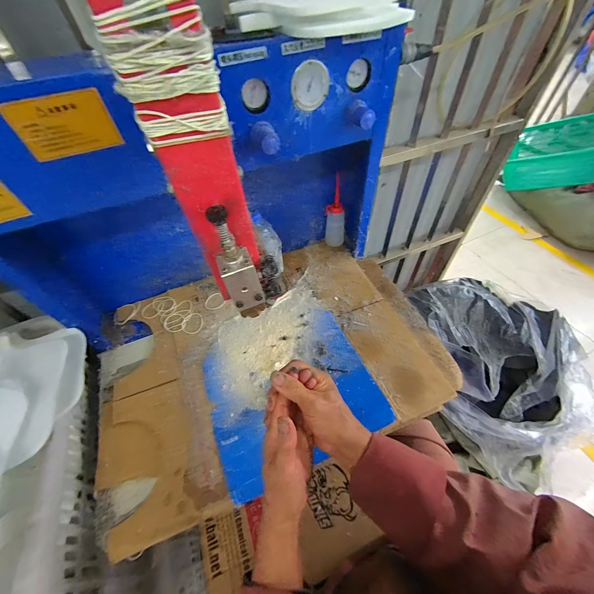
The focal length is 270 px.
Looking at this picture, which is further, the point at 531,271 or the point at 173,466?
the point at 531,271

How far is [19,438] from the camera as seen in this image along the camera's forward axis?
36.6 centimetres

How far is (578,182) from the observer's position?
148.7cm

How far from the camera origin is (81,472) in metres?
0.47

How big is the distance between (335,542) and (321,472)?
101mm

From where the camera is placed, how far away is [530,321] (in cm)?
79.3

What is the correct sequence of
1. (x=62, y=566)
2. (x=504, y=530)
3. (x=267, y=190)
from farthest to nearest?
(x=267, y=190)
(x=62, y=566)
(x=504, y=530)

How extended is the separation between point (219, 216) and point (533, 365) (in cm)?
94.0

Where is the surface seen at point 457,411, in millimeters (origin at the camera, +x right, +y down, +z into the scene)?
(427, 304, 717)

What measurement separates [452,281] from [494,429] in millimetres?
503

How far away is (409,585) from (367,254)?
84.1 centimetres

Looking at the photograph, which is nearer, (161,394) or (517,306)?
(161,394)

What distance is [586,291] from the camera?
1418 mm

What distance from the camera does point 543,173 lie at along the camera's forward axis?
5.149 feet

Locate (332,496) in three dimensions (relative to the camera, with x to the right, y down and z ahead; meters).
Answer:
(0.065, 0.366, 0.496)

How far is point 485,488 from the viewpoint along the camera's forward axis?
0.31m

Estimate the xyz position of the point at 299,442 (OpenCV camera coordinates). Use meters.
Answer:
(0.003, 0.182, 0.338)

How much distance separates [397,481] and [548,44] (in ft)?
3.27

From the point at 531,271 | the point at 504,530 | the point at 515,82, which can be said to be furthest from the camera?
the point at 531,271

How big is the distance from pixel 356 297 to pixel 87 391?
2.017 feet

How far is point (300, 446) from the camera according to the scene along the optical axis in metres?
0.34

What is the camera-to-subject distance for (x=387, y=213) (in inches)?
34.36

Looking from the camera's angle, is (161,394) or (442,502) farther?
(161,394)
